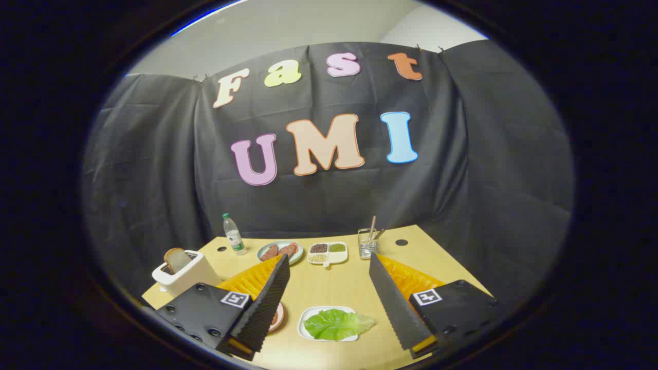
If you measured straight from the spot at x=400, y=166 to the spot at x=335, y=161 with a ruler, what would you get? 33.1 centimeters
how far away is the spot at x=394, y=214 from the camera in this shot 82.3 centimeters
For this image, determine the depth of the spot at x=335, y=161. 82.0 centimeters
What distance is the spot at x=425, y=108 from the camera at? 70.7 centimeters
